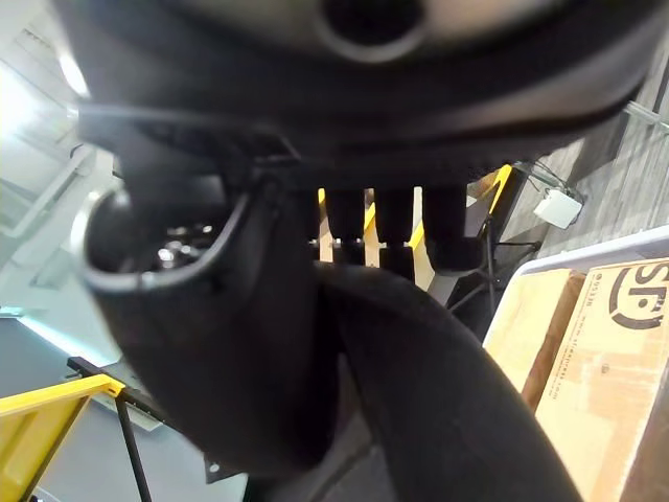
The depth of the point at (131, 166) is 0.052 m.
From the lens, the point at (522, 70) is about 0.044 m away.
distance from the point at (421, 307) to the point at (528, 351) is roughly 0.437 m
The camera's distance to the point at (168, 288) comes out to 0.048 m.
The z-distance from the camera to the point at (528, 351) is 0.422 m.
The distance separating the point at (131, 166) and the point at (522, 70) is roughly 0.061 m.
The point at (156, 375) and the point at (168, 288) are 0.019 m apart.
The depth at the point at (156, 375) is 0.056 m.
